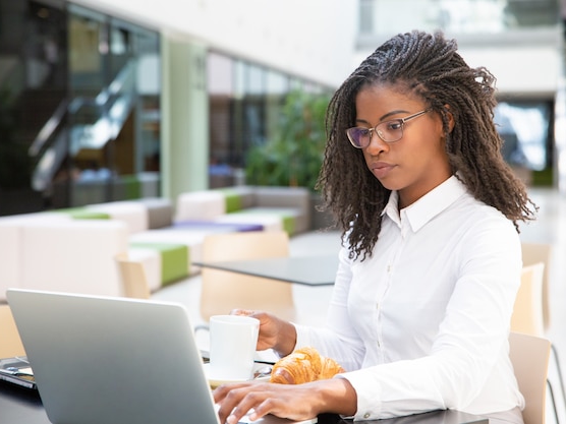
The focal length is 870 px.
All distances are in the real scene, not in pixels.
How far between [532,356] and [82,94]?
10.3 m

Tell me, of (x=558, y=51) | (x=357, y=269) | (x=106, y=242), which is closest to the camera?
(x=357, y=269)

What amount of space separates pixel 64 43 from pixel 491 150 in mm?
10134

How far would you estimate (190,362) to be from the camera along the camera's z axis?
1120mm

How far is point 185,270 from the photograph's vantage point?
27.0 ft

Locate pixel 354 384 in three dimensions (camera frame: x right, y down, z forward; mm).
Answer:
(109, 262, 1312)

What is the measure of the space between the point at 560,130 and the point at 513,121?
7.59 metres

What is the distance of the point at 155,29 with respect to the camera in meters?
12.8

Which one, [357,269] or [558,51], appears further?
[558,51]

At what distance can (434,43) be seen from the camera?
1640 millimetres

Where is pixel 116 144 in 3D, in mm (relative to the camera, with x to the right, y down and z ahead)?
(-2396, -967, 12491)

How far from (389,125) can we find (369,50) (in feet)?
74.8

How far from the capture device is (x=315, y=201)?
1340 centimetres

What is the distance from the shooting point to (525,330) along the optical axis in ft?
10.1

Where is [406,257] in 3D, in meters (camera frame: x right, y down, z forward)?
(0.24, 0.09, 1.66)

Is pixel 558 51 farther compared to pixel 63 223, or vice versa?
pixel 558 51

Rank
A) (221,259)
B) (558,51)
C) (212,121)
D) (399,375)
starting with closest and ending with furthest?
(399,375), (221,259), (212,121), (558,51)

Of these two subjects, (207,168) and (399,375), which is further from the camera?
(207,168)

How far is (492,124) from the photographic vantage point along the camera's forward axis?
168 centimetres

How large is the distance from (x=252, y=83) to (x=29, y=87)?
6988mm

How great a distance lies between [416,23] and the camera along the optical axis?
23058mm

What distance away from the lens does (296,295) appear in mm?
7300

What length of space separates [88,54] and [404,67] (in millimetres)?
10617
